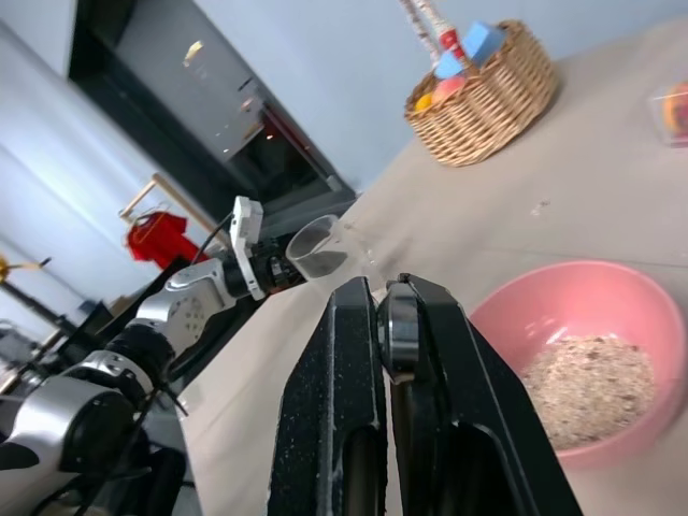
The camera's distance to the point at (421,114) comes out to fifty-eight centimetres.
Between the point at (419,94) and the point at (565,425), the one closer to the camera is the point at (565,425).
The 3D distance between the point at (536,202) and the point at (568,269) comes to seventeen centimetres.
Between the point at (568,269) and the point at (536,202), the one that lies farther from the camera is the point at (536,202).
